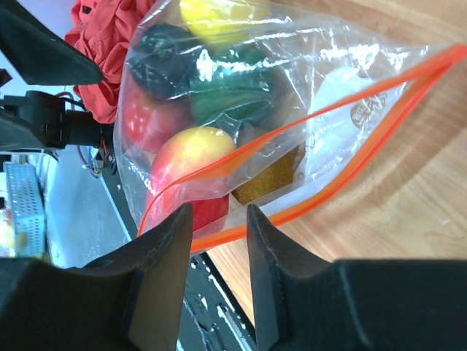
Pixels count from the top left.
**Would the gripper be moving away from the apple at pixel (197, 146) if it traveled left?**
No

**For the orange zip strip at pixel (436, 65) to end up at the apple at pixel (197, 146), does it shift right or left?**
left

